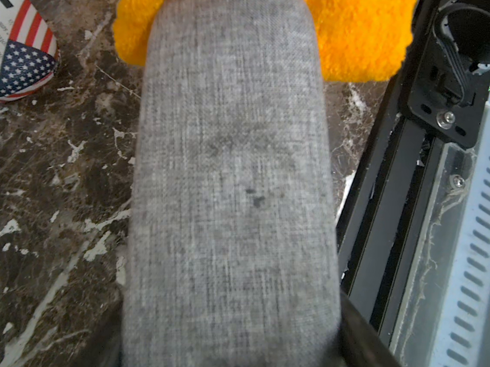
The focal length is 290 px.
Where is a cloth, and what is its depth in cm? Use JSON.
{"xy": [232, 297], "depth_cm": 7.1}
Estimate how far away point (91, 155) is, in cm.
19.5
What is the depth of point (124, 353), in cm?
7.3
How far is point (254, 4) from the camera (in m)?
0.095
